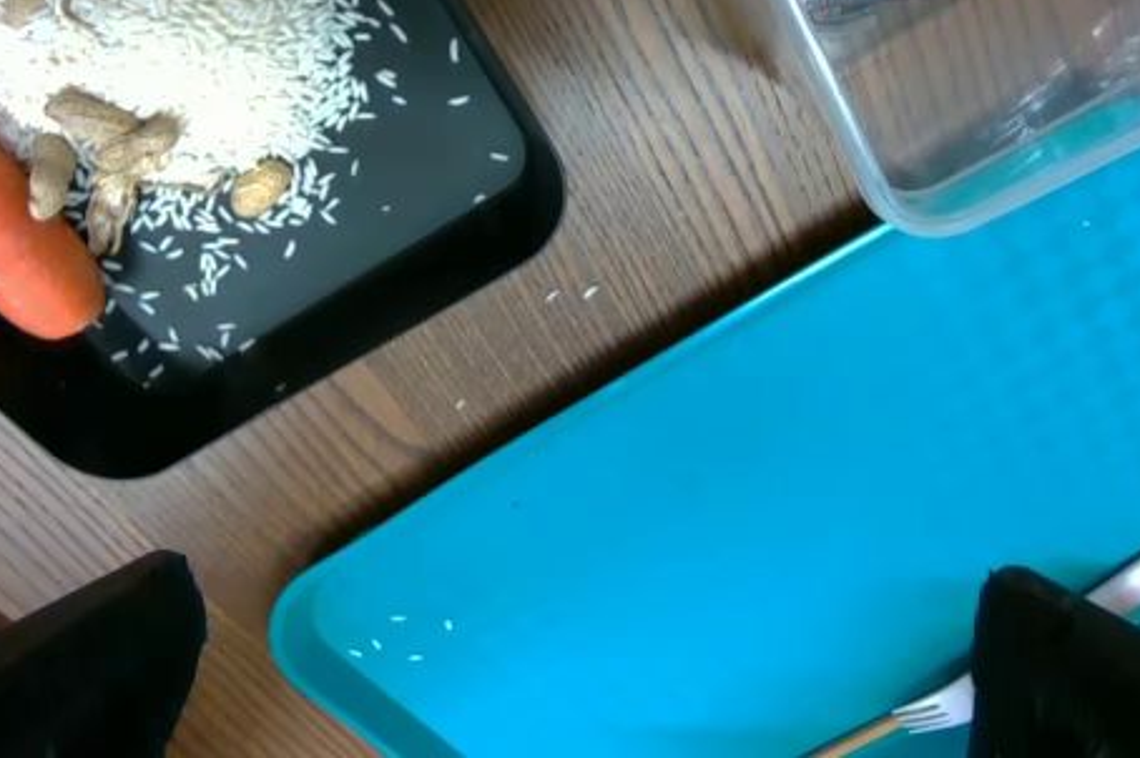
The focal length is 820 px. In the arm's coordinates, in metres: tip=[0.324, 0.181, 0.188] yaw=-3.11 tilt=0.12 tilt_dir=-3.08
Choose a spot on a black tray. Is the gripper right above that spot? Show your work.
Black tray: pixel (390, 264)
Where the gripper would land: (515, 153)
Gap right in the image ≈ -0.044 m
Gap up in the image ≈ -0.039 m
Image right, in the arm's axes = (cos(yaw), sin(yaw)) = (cos(-3.11), sin(-3.11)) = (-1.000, -0.032)
Image up, in the arm's axes = (-sin(yaw), cos(yaw)) = (0.032, -1.000)
Move = gap right · image right + gap up · image up = -0.044 · (-1.000, -0.032) + (-0.039) · (0.032, -1.000) = (0.043, 0.040) m
Target = tip + move = (0.324, 0.181) + (0.043, 0.040) = (0.367, 0.221) m
Distance to move = √(0.043² + 0.040²) = 0.059 m
Lined up (within 0.02 m)? 0.059 ≥ 0.02, so no
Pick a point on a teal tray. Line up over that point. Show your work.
Teal tray: pixel (679, 583)
Where the gripper would land: (515, 153)
Gap right in the image ≈ 0.067 m
Gap up in the image ≈ -0.197 m
Image right, in the arm's axes = (cos(yaw), sin(yaw)) = (cos(-3.11), sin(-3.11)) = (-1.000, -0.032)
Image up, in the arm's axes = (-sin(yaw), cos(yaw)) = (0.032, -1.000)
Move = gap right · image right + gap up · image up = 0.067 · (-1.000, -0.032) + (-0.197) · (0.032, -1.000) = (-0.073, 0.195) m
Target = tip + move = (0.324, 0.181) + (-0.073, 0.195) = (0.251, 0.376) m
Distance to move = √((-0.073)² + 0.195²) = 0.208 m
Lined up already (within 0.02 m)? 0.208 ≥ 0.02, so no
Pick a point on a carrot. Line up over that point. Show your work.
Carrot: pixel (26, 264)
Where the gripper would land: (515, 153)
Gap right in the image ≈ -0.147 m
Gap up in the image ≈ -0.022 m
Image right, in the arm's axes = (cos(yaw), sin(yaw)) = (cos(-3.11), sin(-3.11)) = (-1.000, -0.032)
Image up, in the arm's axes = (-sin(yaw), cos(yaw)) = (0.032, -1.000)
Move = gap right · image right + gap up · image up = -0.147 · (-1.000, -0.032) + (-0.022) · (0.032, -1.000) = (0.146, 0.027) m
Target = tip + move = (0.324, 0.181) + (0.146, 0.027) = (0.470, 0.208) m
Distance to move = √(0.146² + 0.027²) = 0.148 m
Lined up already (within 0.02 m)? 0.148 ≥ 0.02, so no
